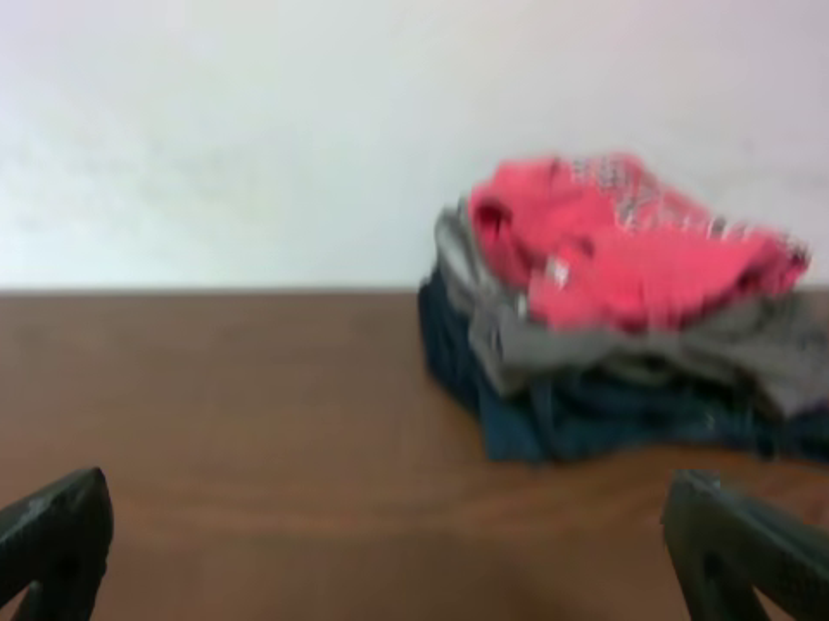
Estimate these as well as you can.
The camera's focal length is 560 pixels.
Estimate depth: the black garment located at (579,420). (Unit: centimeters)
36.4
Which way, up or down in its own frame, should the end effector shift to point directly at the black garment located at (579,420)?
down
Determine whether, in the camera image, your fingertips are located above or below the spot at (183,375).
below
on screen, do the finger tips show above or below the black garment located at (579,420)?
below
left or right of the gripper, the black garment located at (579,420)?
right
